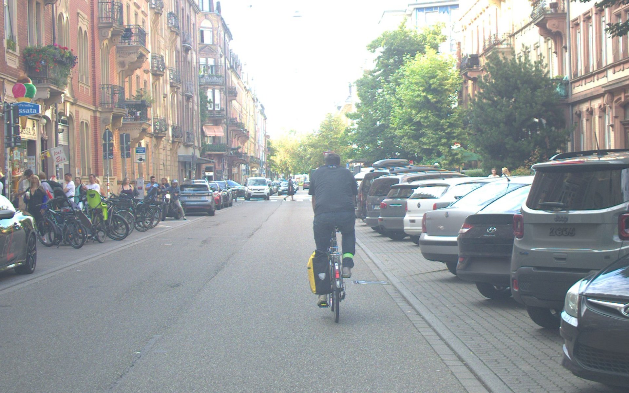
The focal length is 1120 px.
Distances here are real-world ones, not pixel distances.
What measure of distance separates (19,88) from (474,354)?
25.3 metres

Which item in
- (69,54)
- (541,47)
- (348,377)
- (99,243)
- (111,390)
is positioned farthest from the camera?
(541,47)

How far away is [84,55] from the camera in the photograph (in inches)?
1460

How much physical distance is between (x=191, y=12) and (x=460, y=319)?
229 feet

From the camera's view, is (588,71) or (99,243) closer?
(99,243)

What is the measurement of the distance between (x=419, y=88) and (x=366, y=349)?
5679 centimetres

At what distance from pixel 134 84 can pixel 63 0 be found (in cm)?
1615

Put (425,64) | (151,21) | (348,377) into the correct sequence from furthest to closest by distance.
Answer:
(425,64), (151,21), (348,377)

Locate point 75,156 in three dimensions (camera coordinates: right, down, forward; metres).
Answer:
(-7.63, -1.14, 36.14)

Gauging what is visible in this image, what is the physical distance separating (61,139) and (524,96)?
18.8 m

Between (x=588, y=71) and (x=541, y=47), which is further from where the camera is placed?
(x=541, y=47)

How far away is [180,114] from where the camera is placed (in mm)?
71229

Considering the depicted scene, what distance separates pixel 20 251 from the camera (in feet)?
55.0

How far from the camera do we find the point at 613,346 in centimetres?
696

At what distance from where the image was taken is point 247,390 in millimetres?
8190

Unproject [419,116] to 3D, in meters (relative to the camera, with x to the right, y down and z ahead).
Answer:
(6.49, -4.55, 67.86)

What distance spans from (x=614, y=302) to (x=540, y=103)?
39.6 m

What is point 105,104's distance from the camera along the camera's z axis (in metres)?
45.9

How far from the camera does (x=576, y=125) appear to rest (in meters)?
48.1

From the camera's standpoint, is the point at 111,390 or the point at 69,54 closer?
the point at 111,390

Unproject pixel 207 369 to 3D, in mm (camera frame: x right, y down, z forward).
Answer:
(-860, 1444, 9186)

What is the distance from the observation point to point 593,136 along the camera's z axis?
47205 mm

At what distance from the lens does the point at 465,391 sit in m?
8.19
